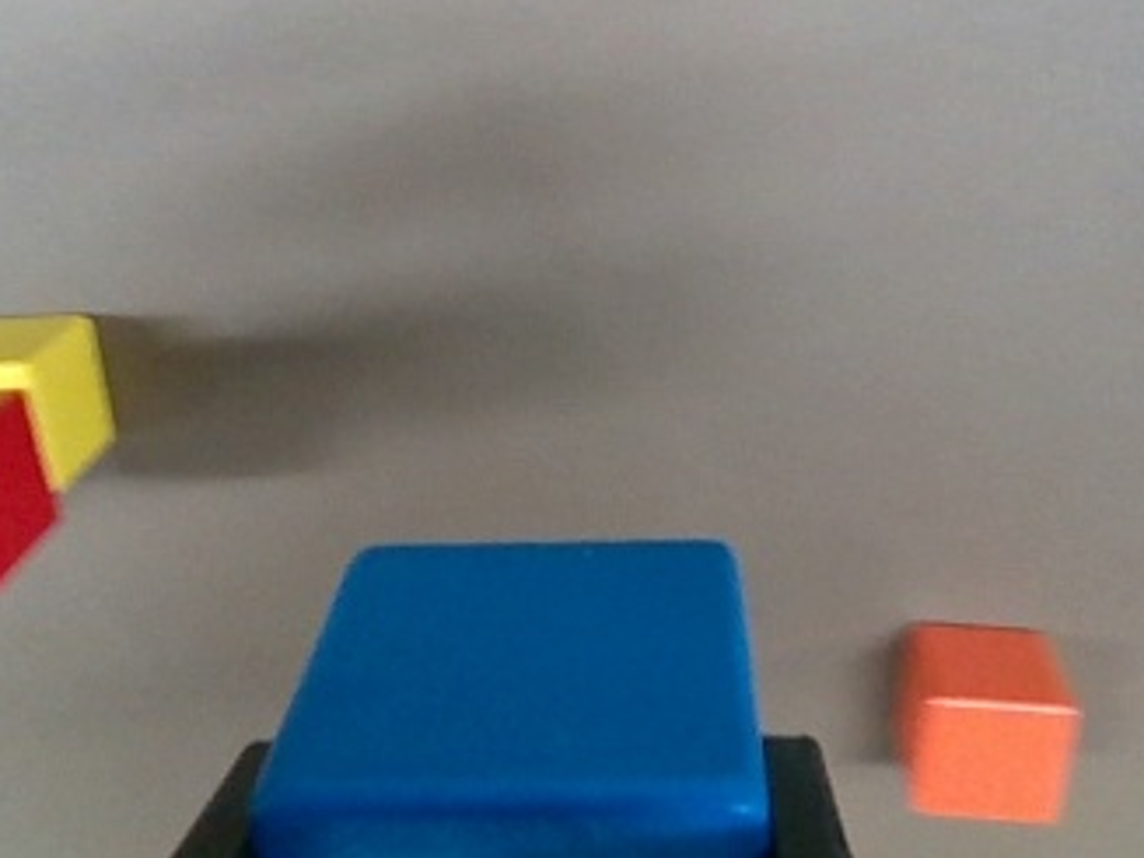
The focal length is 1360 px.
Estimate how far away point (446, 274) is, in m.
0.476
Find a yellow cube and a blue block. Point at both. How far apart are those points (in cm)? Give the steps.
Yellow cube: at (43, 355), depth ≈ 45.5 cm
Blue block: at (512, 817), depth ≈ 13.0 cm
Offset in the image plane ≈ 18.6 cm
Depth offset = 45.5 − 13.0 = 32.5 cm
Distance = √(offset in the image plane² + depth offset²) = √(18.6² + 32.5²) = 37.4 cm
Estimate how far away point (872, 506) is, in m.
0.496
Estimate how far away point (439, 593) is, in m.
0.165
